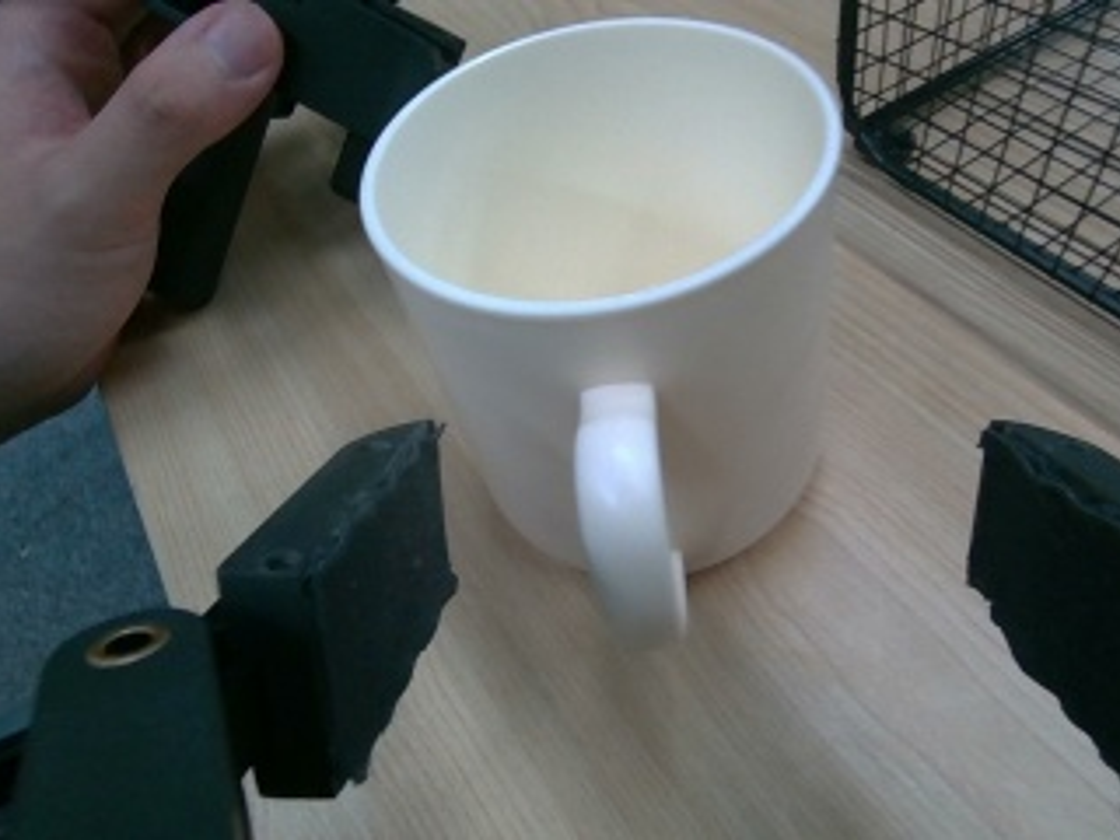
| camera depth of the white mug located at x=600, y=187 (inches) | 6.8 |
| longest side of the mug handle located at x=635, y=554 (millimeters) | 38 |
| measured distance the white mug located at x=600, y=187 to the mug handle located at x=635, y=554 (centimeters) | 10.1 |
